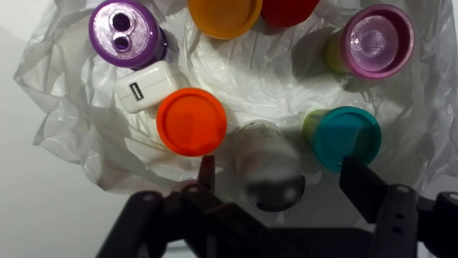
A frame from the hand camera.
Question: in this photo, which way does the amber-lidded tub at (225, 18) have to slide to end up at the pink-lidded tub at (377, 43): right or left?
Answer: Right.

Question: To get the pale container at (264, 154) onto the white USB block at (148, 85), is the required image direction down or up?
Answer: Up.

Question: Toward which side of the frame must the teal-lidded tub at (345, 138) be moved to get to the amber-lidded tub at (225, 18)? Say left or right.
Answer: Left.

Question: In the wrist camera image, does the teal-lidded tub at (345, 138) need to be moved right or left to be at the orange-lidded tub at (191, 122)?
Answer: Left.

Question: If someone slid the amber-lidded tub at (225, 18) over to the orange-lidded tub at (191, 122), would it travel up or down in the frame?
Answer: Down.

Question: What 3D move in camera directions (left/right, up/down, forward/back) takes the white USB block at (148, 85) to the position of the pink-lidded tub at (377, 43)? Round it.
Answer: Right: 17 centimeters / up: 3 centimeters / back: 0 centimeters.

Question: With the pink-lidded tub at (377, 43) as the reference, is the pale container at (264, 154) to its left or right in the image?
Answer: Left.

Question: width of the white USB block at (148, 85) less than 4.1 centimeters? Reply YES or NO.
Answer: YES.

